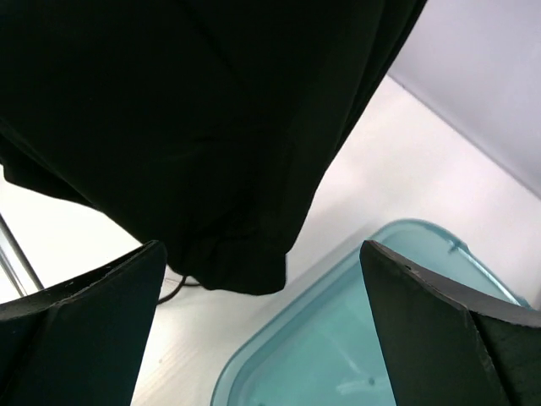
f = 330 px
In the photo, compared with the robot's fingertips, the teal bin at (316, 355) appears lower.
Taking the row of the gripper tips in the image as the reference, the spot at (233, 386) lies below it.
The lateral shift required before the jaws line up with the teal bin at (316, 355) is 2.4 inches to the right.
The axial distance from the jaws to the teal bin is 1.5 inches.
